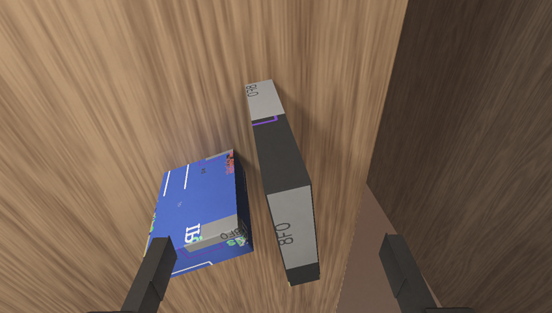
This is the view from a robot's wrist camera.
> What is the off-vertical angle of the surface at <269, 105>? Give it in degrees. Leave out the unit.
0
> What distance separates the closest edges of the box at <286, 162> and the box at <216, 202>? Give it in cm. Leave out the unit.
2
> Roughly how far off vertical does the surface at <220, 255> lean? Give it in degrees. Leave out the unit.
90
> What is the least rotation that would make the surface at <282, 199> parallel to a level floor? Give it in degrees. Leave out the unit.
0
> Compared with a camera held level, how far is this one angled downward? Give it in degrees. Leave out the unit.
51
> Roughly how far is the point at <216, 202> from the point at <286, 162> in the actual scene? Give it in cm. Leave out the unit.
8
